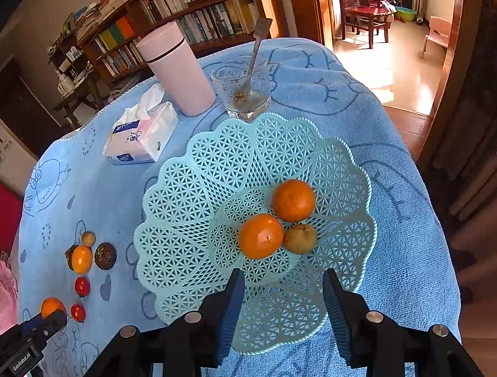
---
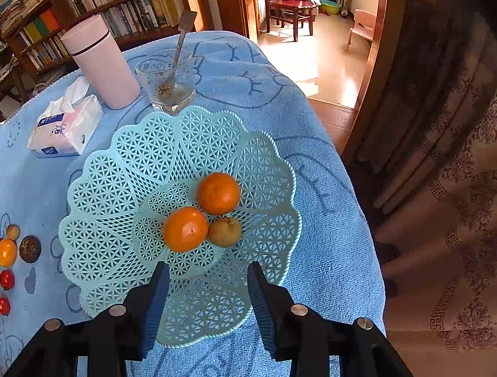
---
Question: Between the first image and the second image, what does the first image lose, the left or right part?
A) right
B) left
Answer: A

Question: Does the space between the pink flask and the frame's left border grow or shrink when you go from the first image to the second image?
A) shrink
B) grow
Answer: A

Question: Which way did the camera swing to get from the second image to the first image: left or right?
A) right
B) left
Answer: B

